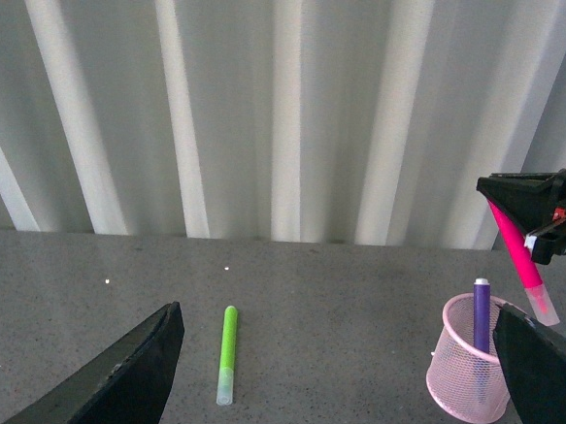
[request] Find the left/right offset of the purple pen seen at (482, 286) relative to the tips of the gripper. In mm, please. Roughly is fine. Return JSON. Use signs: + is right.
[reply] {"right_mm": 170}
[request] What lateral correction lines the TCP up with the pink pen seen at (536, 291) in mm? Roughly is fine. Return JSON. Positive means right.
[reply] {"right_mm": 183}
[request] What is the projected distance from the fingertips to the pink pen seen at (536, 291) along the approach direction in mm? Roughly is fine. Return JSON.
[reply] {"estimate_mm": 170}
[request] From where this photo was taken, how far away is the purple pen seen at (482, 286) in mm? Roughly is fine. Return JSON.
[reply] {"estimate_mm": 377}
